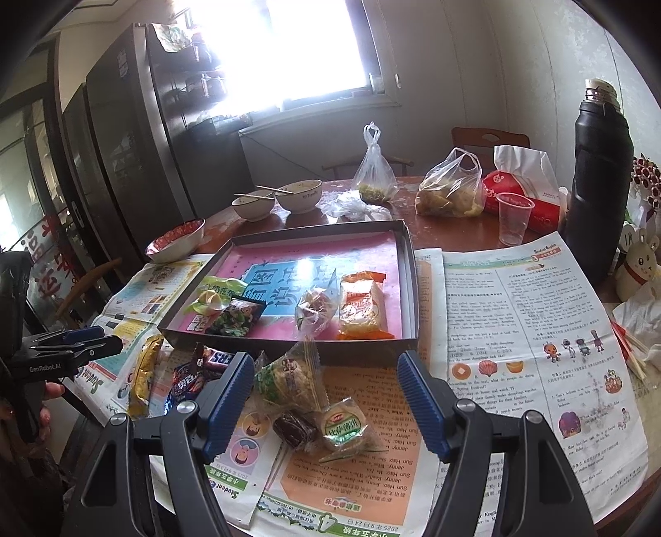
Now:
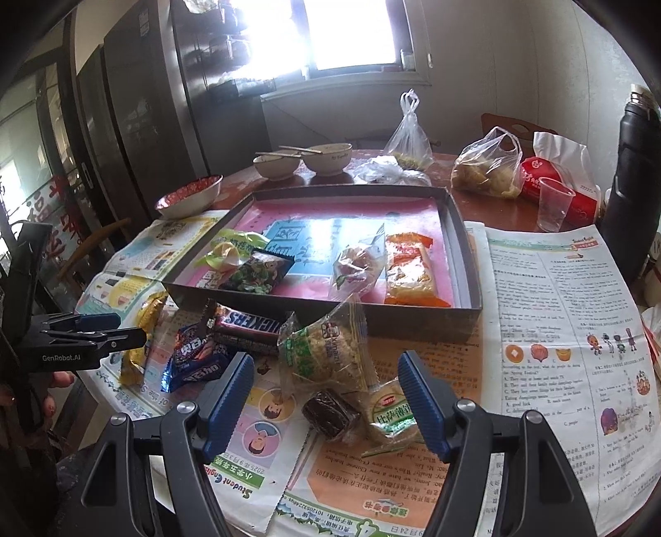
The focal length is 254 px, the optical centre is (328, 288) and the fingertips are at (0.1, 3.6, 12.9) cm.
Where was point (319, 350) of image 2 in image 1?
[281, 380]
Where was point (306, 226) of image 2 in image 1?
[278, 269]
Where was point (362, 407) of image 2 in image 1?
[317, 424]
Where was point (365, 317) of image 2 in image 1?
[318, 352]
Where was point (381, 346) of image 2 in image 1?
[338, 373]
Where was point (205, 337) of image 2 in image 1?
[196, 374]
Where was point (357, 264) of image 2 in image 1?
[313, 307]
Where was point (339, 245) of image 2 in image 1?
[304, 287]
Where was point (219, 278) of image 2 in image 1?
[205, 321]
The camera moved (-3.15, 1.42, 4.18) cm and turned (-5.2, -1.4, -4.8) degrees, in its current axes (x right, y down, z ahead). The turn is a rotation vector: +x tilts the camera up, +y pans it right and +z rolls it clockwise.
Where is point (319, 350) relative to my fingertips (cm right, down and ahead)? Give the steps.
Same point in image 1: (281, 380)
Lens distortion: too large to triangulate
Depth by eye ≈ 15.1 cm
Right of the camera = (x − centre x) × depth / focal length = (319 − 328) × 15.1 / 254 = -0.5 cm
Down from the camera = (y − centre y) × depth / focal length = (350 − 288) × 15.1 / 254 = 3.7 cm
Offset = (right, down, depth) − fingertips = (-0.5, 3.7, 15.1) − (0.1, 3.6, 12.9) = (-0.6, 0.1, 2.2) cm
Would the fingertips close on that exact spot? no
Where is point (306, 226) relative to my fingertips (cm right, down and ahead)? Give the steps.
Same point in image 1: (278, 269)
Lens distortion: small
With the camera's turn undone = (278, 269) rotated by (5.2, 1.4, 4.8) degrees = (287, 242)
Shift in x = 287 − 306 = -19 px
Pixels from centre = 287 − 328 = -41 px
Depth = (focal length × move right − pixels from centre × move ahead) / shift = (254 × (-3.15) − (-41) × 4.18) / (-19) = (-800.1 − (-171.38)) / (-19) = -628.72 / (-19) = 33.1 cm
Right of the camera ≈ -2.9 cm
Down from the camera ≈ -8.4 cm
Offset = (right, down, depth) − fingertips = (-2.9, -8.4, 33.1) − (0.1, 3.6, 12.9) = (-3.0, -12.0, 20.2) cm
Would the fingertips close on that exact spot? no
